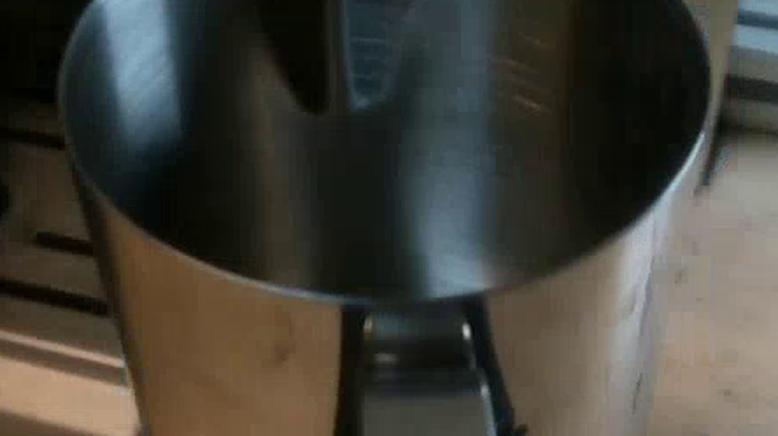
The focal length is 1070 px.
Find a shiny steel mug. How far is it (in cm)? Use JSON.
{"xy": [388, 128], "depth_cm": 19.2}
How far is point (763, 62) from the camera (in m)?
0.335
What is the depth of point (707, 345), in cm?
30.6
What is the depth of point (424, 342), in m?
0.116
